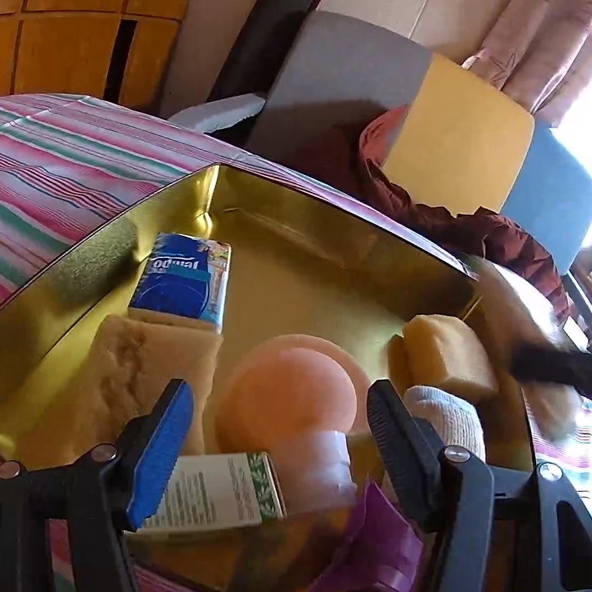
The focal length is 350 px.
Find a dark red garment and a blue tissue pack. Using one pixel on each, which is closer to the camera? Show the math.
Dark red garment: pixel (483, 237), depth: about 59.3 cm
Blue tissue pack: pixel (180, 284), depth: about 19.3 cm
Compare the depths: 19.3 < 59.3
Closer: blue tissue pack
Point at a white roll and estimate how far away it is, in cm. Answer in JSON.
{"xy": [446, 420], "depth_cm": 15.6}
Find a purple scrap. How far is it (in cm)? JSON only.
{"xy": [370, 545], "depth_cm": 10.2}
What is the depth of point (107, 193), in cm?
28.6
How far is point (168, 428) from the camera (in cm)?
9.2
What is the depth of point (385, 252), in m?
0.296
